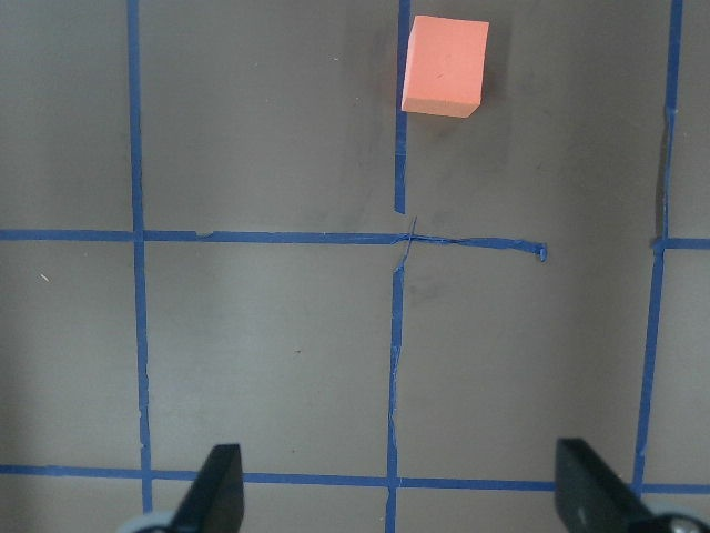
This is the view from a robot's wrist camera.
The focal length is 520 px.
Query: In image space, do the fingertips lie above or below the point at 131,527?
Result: Above.
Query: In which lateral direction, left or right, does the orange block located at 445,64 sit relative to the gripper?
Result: Right.
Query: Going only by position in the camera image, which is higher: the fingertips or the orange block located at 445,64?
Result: The orange block located at 445,64.
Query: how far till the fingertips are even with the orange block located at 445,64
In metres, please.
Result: 0.263 m.
